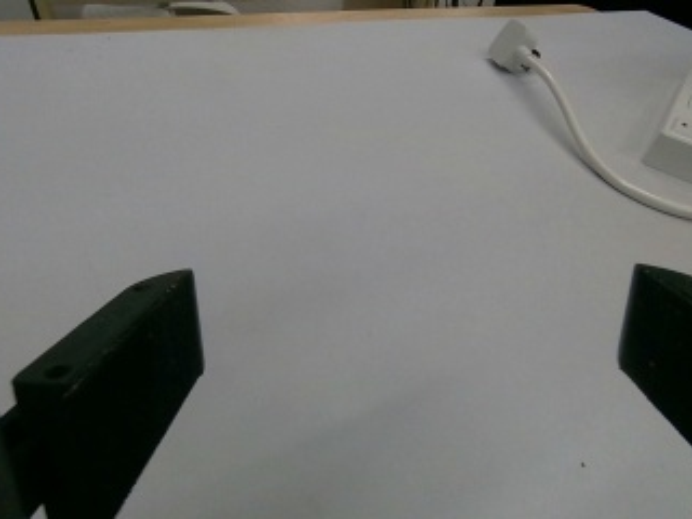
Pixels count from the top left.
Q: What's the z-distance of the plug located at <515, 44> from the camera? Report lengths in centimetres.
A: 39.4
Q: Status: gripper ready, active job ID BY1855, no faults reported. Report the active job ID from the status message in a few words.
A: Job ID BY1855
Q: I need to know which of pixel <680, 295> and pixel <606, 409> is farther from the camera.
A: pixel <606, 409>
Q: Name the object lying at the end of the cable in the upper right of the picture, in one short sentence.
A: It is an electrical plug.
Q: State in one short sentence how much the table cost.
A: I can't tell the table's price from the photo.
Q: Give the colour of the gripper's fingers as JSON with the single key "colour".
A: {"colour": "black"}
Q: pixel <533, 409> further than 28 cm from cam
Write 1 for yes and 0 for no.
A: 0
